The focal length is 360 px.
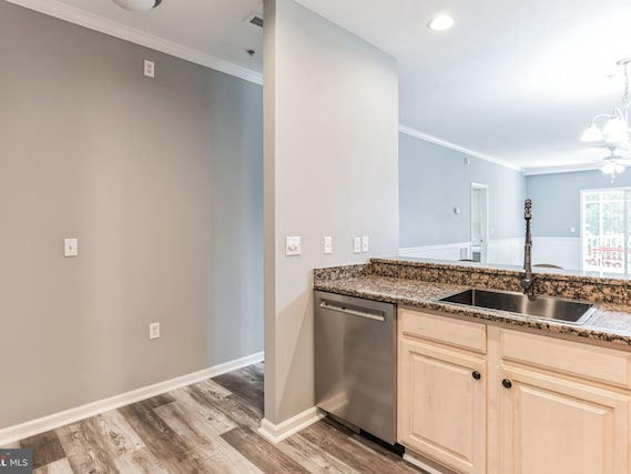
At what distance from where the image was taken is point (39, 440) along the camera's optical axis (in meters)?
2.12

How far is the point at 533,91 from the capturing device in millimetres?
3837

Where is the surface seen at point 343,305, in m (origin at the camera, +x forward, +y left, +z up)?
(2.20, -0.17, -0.42)

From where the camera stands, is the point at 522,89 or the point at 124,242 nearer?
the point at 124,242

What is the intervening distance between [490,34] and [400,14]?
2.46 feet

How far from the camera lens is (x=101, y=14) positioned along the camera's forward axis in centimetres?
238

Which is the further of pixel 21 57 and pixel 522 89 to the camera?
pixel 522 89

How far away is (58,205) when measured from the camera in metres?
2.28

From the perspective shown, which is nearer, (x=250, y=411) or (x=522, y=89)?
(x=250, y=411)

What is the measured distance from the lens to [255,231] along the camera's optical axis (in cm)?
336

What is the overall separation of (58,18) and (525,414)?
3.41 metres

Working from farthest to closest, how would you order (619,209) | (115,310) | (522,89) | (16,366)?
1. (619,209)
2. (522,89)
3. (115,310)
4. (16,366)

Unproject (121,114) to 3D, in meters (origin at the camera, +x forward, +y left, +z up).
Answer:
(2.55, 1.39, 0.87)

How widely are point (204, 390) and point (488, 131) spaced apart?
528cm

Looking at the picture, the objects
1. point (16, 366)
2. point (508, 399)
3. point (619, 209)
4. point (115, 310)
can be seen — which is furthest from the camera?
point (619, 209)

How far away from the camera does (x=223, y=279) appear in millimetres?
3119

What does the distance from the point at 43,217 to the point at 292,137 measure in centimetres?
164

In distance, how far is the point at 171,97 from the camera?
2793 millimetres

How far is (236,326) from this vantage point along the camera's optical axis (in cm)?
322

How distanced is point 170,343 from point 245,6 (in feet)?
8.14

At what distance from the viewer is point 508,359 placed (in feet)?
5.22

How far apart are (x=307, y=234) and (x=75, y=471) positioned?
1793 mm

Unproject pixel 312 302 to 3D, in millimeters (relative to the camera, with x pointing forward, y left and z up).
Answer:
(2385, 23, -437)
